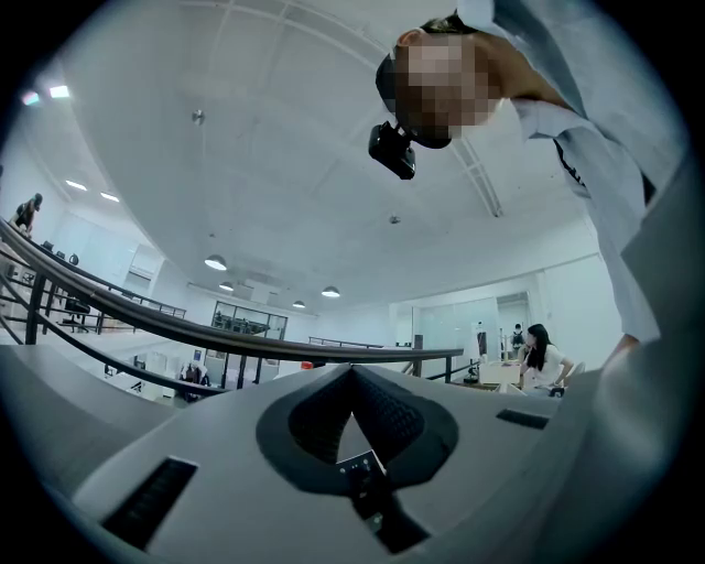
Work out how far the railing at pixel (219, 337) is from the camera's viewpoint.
0.48 m or so.
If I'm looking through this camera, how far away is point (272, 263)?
Roughly 5.73 m.
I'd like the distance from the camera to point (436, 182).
Depth: 2.39 m.
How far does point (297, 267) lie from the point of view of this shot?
Estimated at 5.80 m.
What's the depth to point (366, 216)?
The depth is 3.45 m.
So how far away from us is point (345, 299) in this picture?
It's 5.84 m away.
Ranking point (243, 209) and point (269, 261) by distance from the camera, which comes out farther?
Farther: point (269, 261)
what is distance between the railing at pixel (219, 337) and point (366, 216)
Close to 3.47 m.
